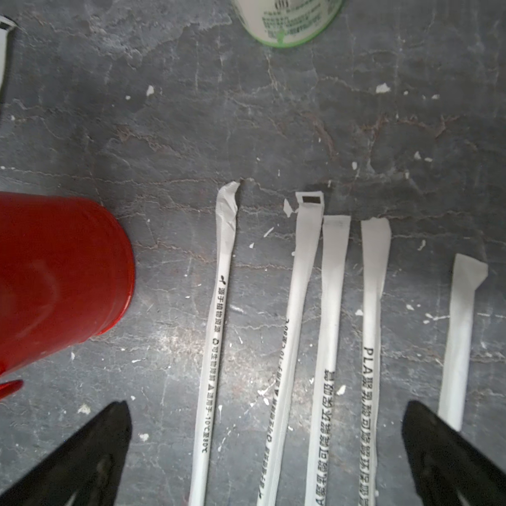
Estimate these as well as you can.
What left-right shift would put the TCP in line with the red can?
112 mm left.

What depth does the camera see the red can at?
120 mm.

In image space from the wrist cam, does the gripper go up or down toward the green-lidded jar?
Up.

55 mm forward along the gripper axis — would that still leave it short of the green-lidded jar? (Y/N)
Y.

What lateral offset separates the green-lidded jar from the gripper's fingertips?
5 mm right.

